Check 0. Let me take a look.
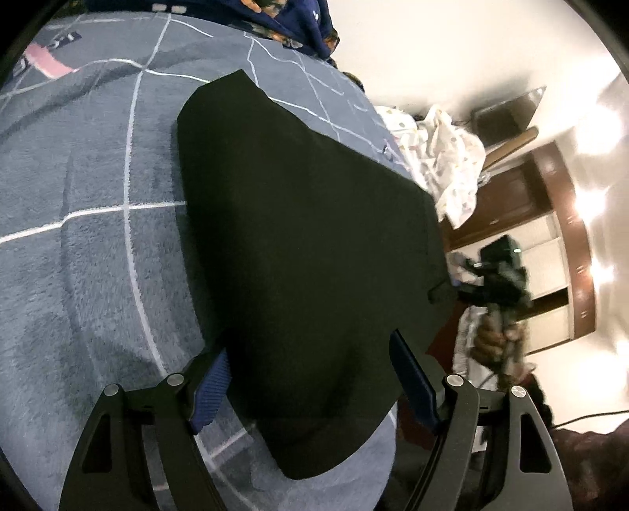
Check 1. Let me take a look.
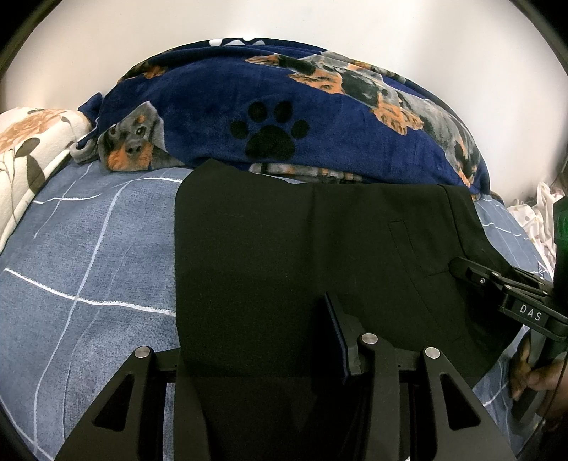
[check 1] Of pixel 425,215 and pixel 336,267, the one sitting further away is pixel 425,215.
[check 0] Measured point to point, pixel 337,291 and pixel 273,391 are seven centimetres apart.
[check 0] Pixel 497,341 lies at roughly twenty-six centimetres from the camera.
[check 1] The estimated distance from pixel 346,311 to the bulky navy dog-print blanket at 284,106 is nineteen centimetres.
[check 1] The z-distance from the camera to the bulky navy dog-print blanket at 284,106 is nineteen centimetres.
